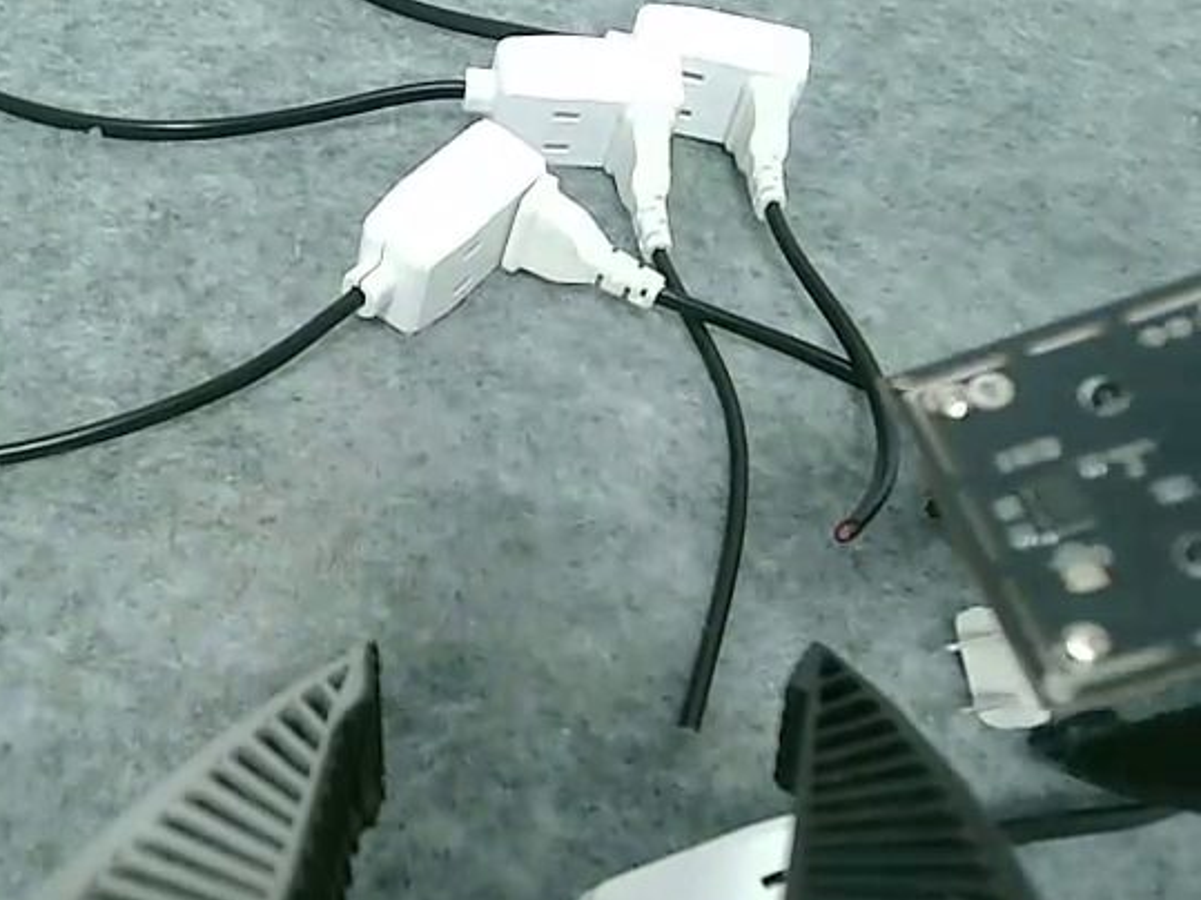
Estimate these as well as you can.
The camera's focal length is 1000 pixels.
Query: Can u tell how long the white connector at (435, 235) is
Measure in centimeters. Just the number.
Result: 5.7
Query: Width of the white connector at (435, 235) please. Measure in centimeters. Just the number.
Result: 3.1
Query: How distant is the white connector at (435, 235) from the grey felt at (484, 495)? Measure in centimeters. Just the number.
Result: 5.8
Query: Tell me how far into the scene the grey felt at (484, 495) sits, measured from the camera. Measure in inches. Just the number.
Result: 8.5
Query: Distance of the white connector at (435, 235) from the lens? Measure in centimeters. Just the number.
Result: 22.0
